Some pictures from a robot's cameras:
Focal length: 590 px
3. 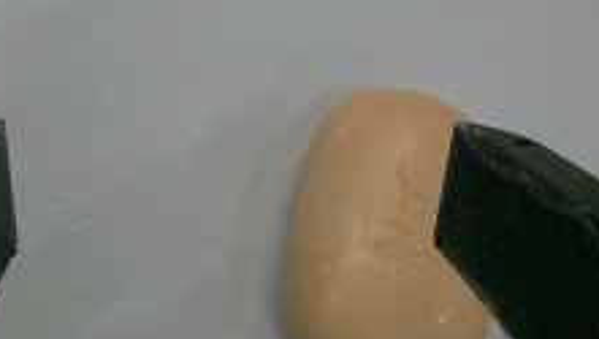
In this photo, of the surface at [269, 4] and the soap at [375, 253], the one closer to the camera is the soap at [375, 253].
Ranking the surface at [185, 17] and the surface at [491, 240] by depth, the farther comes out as the surface at [185, 17].
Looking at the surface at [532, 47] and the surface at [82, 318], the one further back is the surface at [532, 47].
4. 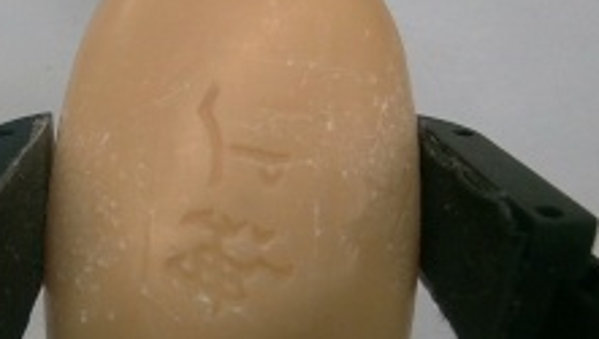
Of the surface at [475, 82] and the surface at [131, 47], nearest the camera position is the surface at [131, 47].
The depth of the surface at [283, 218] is 8.3 cm.
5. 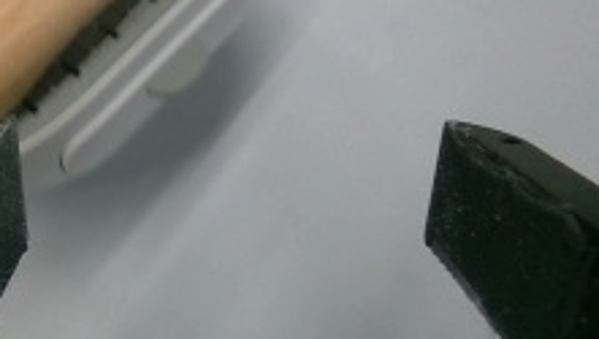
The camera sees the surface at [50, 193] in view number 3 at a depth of 17.3 cm.
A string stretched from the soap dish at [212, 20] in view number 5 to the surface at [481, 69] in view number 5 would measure 10.7 cm.
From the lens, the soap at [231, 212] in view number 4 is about 8.2 cm away.
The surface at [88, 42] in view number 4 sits 9.6 cm from the camera.
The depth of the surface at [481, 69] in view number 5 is 22.9 cm.
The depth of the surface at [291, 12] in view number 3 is 21.9 cm.
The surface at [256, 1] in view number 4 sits 9.2 cm from the camera.
